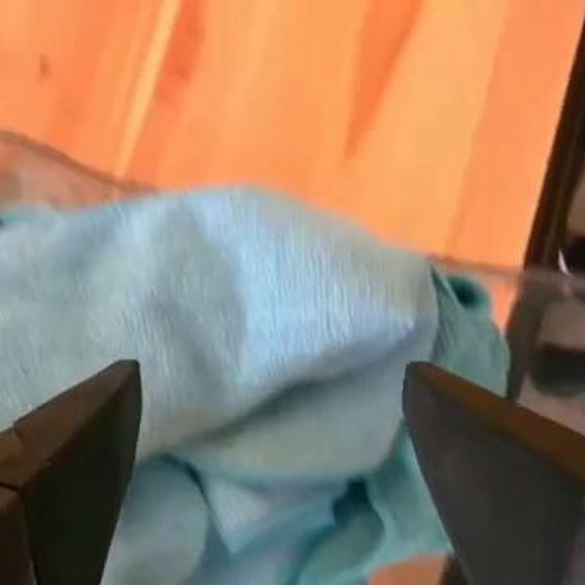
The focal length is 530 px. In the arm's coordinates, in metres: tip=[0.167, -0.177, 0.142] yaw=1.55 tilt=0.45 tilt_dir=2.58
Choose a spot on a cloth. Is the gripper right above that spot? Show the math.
Cloth: pixel (277, 314)
Spot straight below the gripper: (229, 368)
Error right in the image ~ 0.014 m
Error up in the image ~ 0.015 m
Image right, in the arm's axes = (cos(yaw), sin(yaw)) = (cos(1.55), sin(1.55)) = (0.021, 1.000)
Image up, in the arm's axes = (-sin(yaw), cos(yaw)) = (-1.000, 0.021)
Move = error right * image right + error up * image up = 0.014 * (0.021, 1.000) + 0.015 * (-1.000, 0.021) = (-0.015, 0.014) m
Target = tip + move = (0.167, -0.177) + (-0.015, 0.014) = (0.152, -0.163) m
Distance to move = sqrt((-0.015)**2 + 0.014**2) = 0.021 m
Lined up (within 0.02 m)? 0.021 >= 0.02, so no
